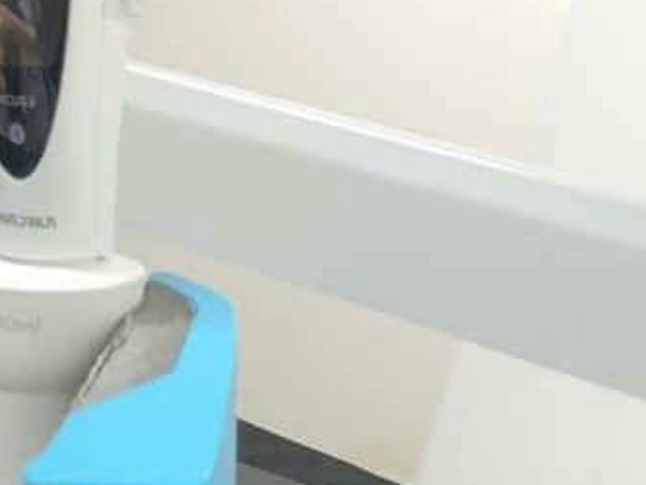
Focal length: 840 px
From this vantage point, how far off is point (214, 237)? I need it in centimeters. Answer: 26.0 centimeters
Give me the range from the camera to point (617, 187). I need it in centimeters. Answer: 39.8 centimeters
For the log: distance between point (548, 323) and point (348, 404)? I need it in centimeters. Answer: 85.9 centimeters
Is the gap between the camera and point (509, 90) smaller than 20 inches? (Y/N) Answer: N
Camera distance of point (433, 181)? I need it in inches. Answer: 9.3 inches
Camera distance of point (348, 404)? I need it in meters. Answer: 1.068 meters
